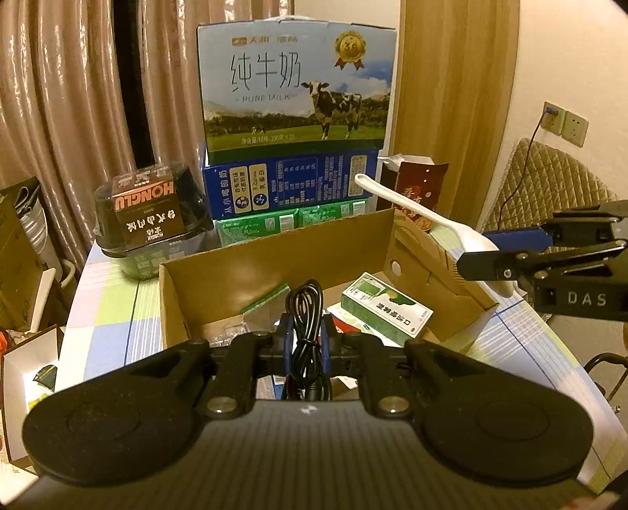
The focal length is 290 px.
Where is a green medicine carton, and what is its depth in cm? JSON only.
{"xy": [387, 310], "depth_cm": 38.4}
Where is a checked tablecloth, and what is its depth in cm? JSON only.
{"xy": [114, 306], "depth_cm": 43.9}
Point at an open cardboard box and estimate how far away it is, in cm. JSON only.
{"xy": [275, 251], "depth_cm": 39.7}
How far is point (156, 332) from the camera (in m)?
0.411
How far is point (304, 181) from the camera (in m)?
0.478
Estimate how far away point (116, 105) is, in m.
1.048
